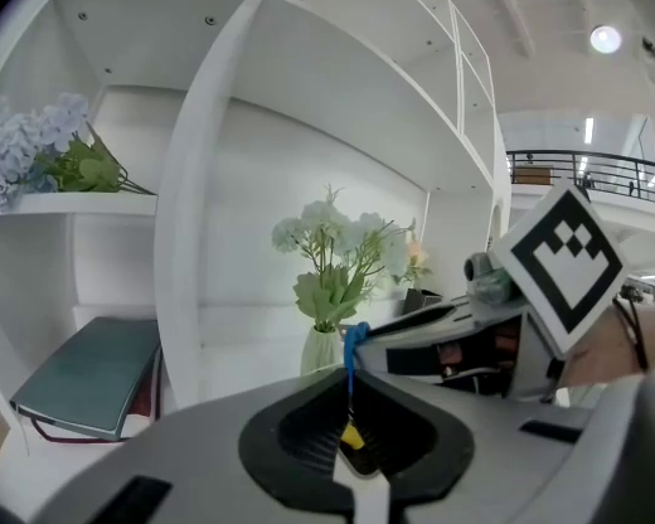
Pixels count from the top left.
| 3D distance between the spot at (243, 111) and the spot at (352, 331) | 454 mm |
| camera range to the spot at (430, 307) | 154 mm |
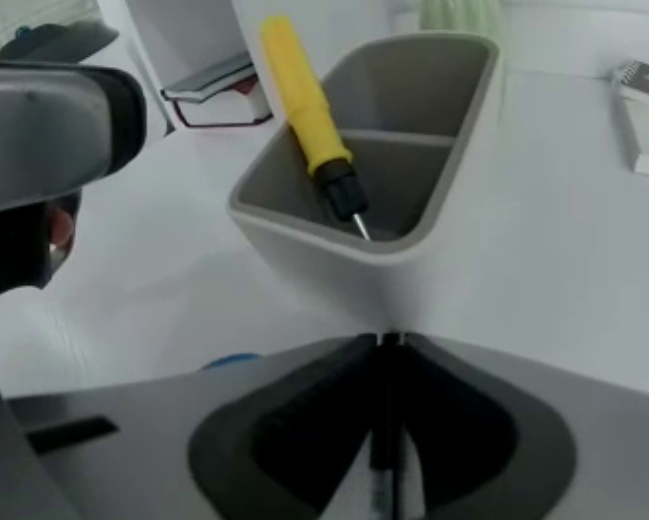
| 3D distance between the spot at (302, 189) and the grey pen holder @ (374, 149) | 42 mm |
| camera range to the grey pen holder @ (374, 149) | 123 mm |
